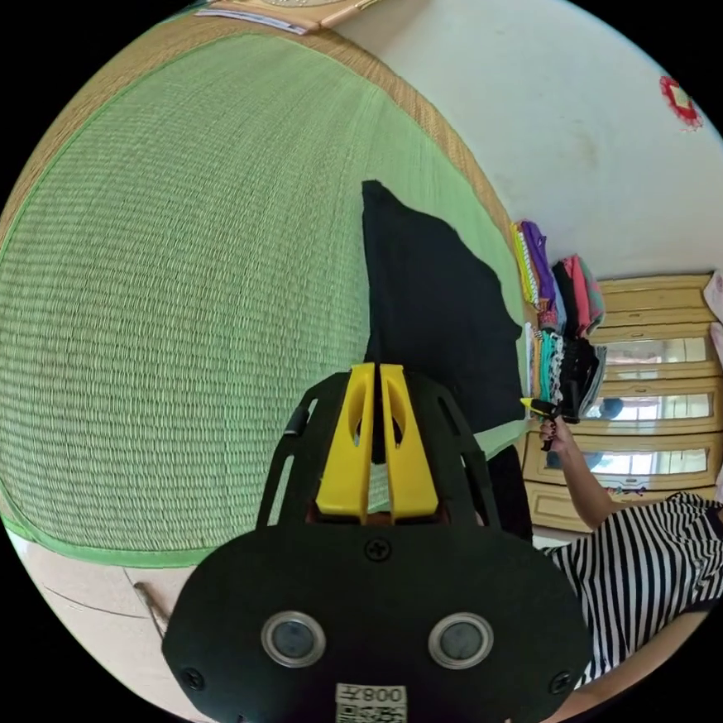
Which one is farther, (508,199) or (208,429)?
(508,199)

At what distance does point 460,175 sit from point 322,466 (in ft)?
2.39

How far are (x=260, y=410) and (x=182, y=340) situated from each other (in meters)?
0.07

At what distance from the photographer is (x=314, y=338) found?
0.631 ft

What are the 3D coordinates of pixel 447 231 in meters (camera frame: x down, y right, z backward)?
(-0.230, 0.145, -0.357)

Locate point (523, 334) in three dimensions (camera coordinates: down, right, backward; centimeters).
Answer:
(-11.1, 61.5, -76.0)

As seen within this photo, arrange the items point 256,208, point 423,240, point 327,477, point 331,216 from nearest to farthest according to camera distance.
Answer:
point 327,477 → point 256,208 → point 331,216 → point 423,240

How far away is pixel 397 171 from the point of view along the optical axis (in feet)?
0.97

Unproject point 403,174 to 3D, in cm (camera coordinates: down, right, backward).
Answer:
(-30.2, 6.1, -30.6)

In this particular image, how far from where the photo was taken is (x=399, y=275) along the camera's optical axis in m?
0.27

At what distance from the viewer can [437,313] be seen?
313mm

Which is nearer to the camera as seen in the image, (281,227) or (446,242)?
(281,227)

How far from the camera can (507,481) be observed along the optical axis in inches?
19.66

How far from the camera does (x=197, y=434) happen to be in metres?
0.12

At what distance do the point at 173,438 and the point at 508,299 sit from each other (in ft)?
2.69

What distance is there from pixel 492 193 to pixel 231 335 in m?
1.07

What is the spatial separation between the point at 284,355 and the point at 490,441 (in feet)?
1.51

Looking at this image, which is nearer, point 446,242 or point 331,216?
point 331,216

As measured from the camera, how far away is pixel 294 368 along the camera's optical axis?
176 mm

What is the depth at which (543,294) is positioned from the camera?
80.6cm

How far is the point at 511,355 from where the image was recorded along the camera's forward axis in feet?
1.84

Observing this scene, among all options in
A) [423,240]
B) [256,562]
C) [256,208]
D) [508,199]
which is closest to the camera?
[256,562]

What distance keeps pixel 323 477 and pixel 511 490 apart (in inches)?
26.21
